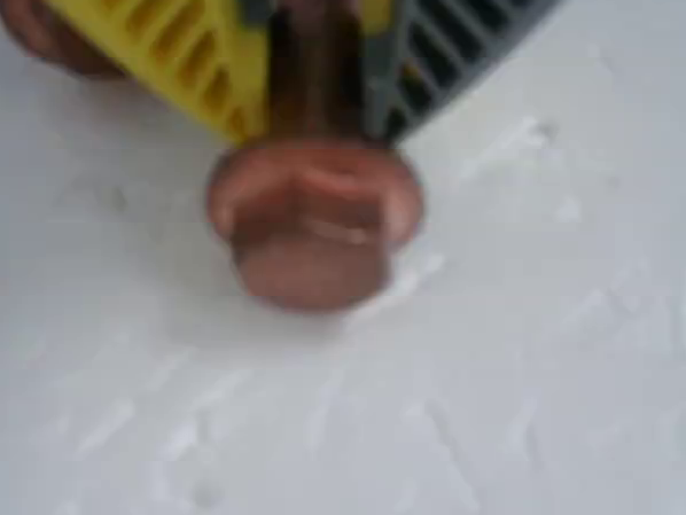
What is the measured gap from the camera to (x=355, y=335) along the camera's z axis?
121mm

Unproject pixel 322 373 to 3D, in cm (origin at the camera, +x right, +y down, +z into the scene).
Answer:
(-0.5, 2.7, 12.4)

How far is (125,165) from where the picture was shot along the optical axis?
104 millimetres

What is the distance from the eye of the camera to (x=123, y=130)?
0.336ft

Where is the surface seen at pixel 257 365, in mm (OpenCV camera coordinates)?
(-20, 25, 122)

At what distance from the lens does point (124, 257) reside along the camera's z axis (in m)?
0.110

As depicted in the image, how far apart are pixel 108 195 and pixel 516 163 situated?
8.5cm

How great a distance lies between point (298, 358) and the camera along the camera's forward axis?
122 mm

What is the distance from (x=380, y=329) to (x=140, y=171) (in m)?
0.063

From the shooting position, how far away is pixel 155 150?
0.104m

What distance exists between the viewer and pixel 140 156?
0.104 meters

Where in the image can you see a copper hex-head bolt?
(316, 226)

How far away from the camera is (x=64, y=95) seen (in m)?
0.101
